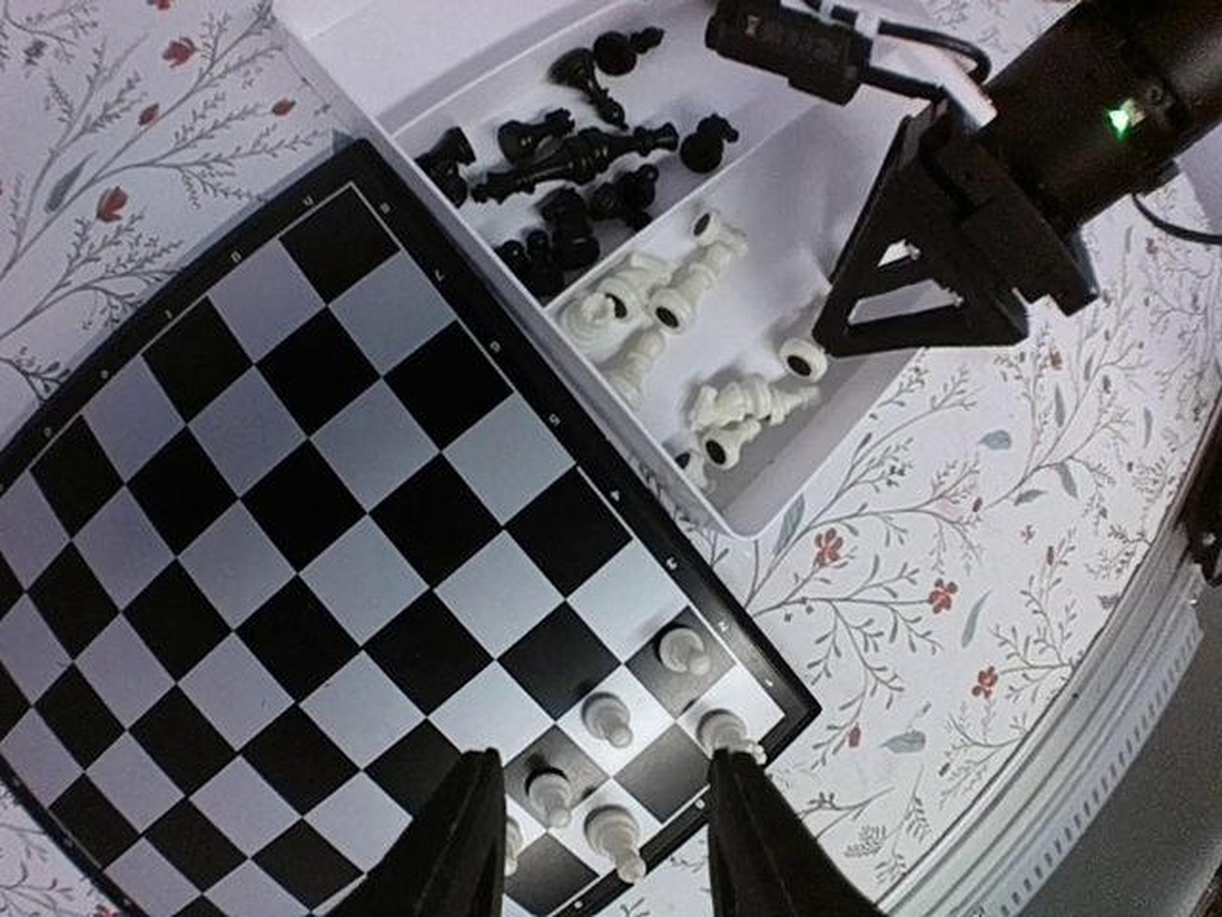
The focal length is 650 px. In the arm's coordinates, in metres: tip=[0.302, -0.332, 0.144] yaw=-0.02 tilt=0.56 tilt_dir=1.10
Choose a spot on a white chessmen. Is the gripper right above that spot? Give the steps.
White chessmen: at (613, 831)
Where the gripper would land: (514, 624)
Gap right in the image: about 0.032 m
Gap up in the image: about -0.079 m
Image right, in the arm's axes = (cos(yaw), sin(yaw)) = (cos(-0.02), sin(-0.02)) = (1.000, -0.020)
Image up, in the arm's axes = (-sin(yaw), cos(yaw)) = (0.020, 1.000)
Move = gap right * image right + gap up * image up = 0.032 * (1.000, -0.020) + (-0.079) * (0.020, 1.000) = (0.030, -0.080) m
Target = tip + move = (0.302, -0.332) + (0.030, -0.080) = (0.332, -0.412) m
Length of the move = sqrt(0.030^2 + (-0.080)^2) = 0.085 m
Lined up (within 0.02 m)? 0.085 >= 0.02, so no
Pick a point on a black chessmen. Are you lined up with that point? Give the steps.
Black chessmen: at (701, 151)
Where the gripper would land: (514, 624)
Gap right in the image: about 0.073 m
Gap up in the image: about 0.179 m
Image right, in the arm's axes = (cos(yaw), sin(yaw)) = (cos(-0.02), sin(-0.02)) = (1.000, -0.020)
Image up, in the arm's axes = (-sin(yaw), cos(yaw)) = (0.020, 1.000)
Move = gap right * image right + gap up * image up = 0.073 * (1.000, -0.020) + 0.179 * (0.020, 1.000) = (0.077, 0.178) m
Target = tip + move = (0.302, -0.332) + (0.077, 0.178) = (0.379, -0.154) m
Length of the move = sqrt(0.077^2 + 0.178^2) = 0.194 m
Lined up (within 0.02 m)? 0.194 >= 0.02, so no
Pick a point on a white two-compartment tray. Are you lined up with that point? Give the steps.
White two-compartment tray: at (417, 67)
Where the gripper would land: (514, 624)
Gap right in the image: about -0.042 m
Gap up in the image: about 0.211 m
Image right, in the arm's axes = (cos(yaw), sin(yaw)) = (cos(-0.02), sin(-0.02)) = (1.000, -0.020)
Image up, in the arm's axes = (-sin(yaw), cos(yaw)) = (0.020, 1.000)
Move = gap right * image right + gap up * image up = -0.042 * (1.000, -0.020) + 0.211 * (0.020, 1.000) = (-0.038, 0.212) m
Target = tip + move = (0.302, -0.332) + (-0.038, 0.212) = (0.264, -0.120) m
Length of the move = sqrt((-0.038)^2 + 0.212^2) = 0.215 m
Lined up (within 0.02 m)? 0.215 >= 0.02, so no
